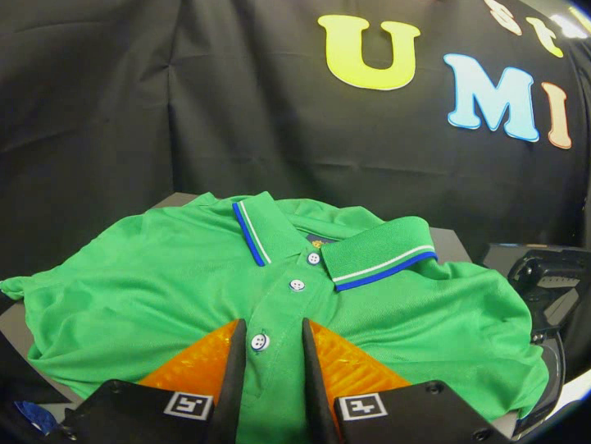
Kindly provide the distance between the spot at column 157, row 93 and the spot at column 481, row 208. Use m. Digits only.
1.060
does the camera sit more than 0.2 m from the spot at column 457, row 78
yep
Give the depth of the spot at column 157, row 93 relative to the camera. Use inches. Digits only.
22.9
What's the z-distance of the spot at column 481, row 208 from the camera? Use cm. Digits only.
73.6
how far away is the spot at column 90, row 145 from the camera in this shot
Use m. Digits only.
0.463
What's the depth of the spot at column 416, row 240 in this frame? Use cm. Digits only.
18.1
